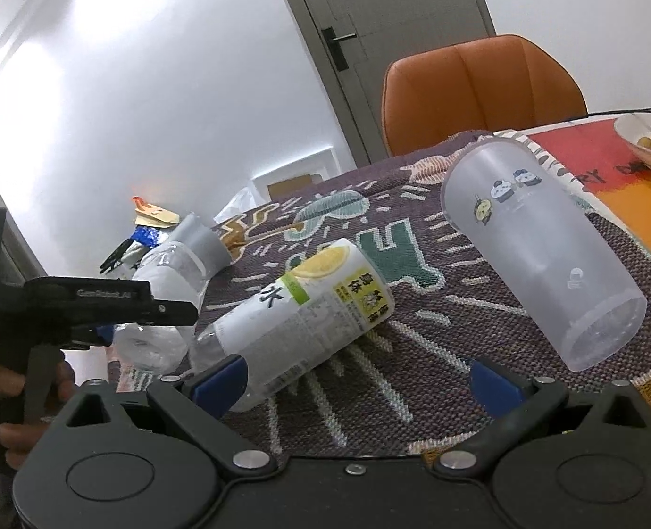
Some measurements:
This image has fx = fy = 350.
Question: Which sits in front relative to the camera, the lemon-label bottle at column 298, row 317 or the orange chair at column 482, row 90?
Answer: The lemon-label bottle.

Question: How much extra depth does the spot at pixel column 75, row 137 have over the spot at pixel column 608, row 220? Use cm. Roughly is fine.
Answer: Roughly 149 centimetres.

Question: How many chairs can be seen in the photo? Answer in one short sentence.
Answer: There is one chair in view.

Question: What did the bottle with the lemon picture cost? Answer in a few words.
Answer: Can't tell from the photo.

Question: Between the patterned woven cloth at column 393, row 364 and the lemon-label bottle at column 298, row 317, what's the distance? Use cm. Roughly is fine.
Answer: Roughly 7 centimetres.

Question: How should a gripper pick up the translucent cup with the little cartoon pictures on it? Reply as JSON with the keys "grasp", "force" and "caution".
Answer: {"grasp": "close the jaws across the sides of the cup", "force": "gentle", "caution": "squeezing too hard could bend the thin wall"}

